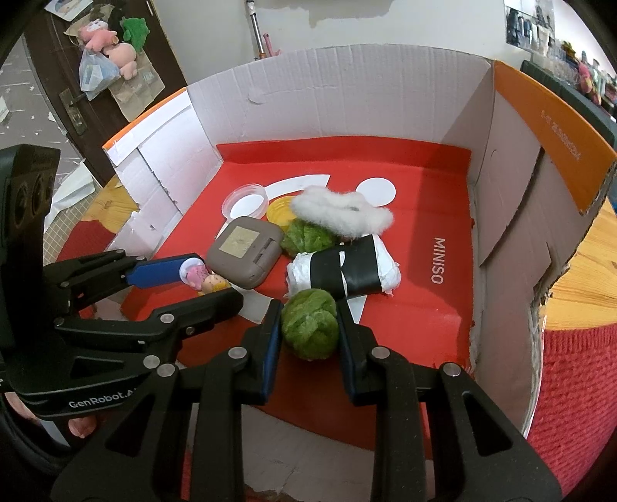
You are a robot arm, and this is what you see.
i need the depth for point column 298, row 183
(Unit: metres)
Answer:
It's about 0.207 metres away.
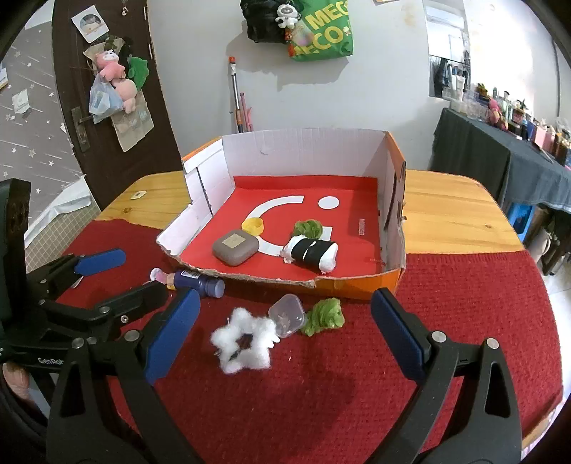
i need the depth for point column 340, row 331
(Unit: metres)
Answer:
It's about 0.182 metres away.
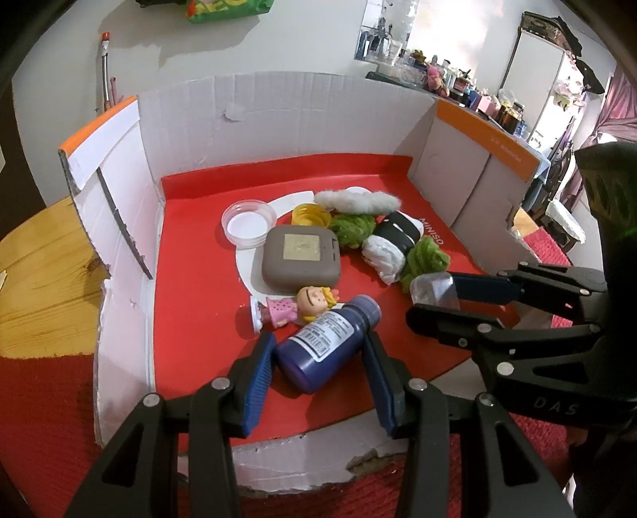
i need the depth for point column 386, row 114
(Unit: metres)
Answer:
It's about 0.191 metres away.
